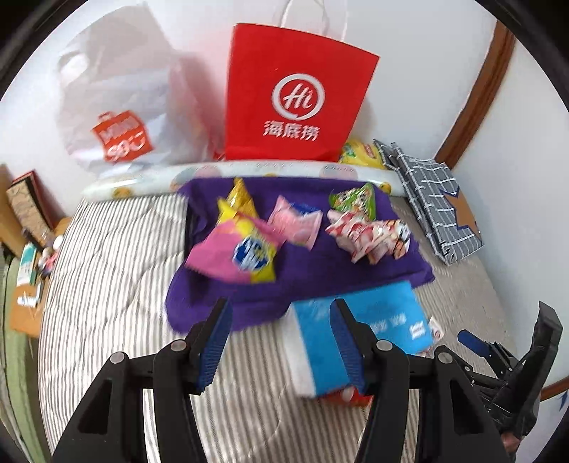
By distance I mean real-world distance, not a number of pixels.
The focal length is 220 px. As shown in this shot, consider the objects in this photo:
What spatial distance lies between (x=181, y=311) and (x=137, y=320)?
73mm

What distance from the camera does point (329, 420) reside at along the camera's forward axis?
0.17 meters

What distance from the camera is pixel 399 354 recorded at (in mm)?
65

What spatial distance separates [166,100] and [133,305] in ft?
0.89

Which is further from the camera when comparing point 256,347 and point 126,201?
point 126,201

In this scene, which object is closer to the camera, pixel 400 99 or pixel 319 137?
pixel 319 137

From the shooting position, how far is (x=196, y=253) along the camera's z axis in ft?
0.60

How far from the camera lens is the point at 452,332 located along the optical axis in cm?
25.8

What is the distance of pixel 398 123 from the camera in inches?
18.02

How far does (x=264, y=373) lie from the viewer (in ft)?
0.65

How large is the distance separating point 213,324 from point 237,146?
0.34m

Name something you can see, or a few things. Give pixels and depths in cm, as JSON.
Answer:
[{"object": "red paper bag", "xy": [294, 99], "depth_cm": 29.3}, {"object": "pink-and-yellow bag", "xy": [234, 253], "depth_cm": 20.0}, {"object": "white plastic bag", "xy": [117, 118], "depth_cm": 20.1}, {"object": "purple cloth", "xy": [302, 285], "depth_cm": 26.3}, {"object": "printed roll", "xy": [248, 171], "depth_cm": 32.4}, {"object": "pink packet", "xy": [294, 224], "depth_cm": 27.9}]

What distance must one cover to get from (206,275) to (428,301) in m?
0.33

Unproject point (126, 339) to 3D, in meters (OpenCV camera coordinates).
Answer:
(-0.172, 0.103, 0.183)

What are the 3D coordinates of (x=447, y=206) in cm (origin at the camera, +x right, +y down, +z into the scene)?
(42.4, -10.5, 43.0)

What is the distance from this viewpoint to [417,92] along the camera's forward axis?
1.223 feet

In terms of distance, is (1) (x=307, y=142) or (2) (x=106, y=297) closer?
(2) (x=106, y=297)

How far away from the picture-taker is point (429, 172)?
46.0cm
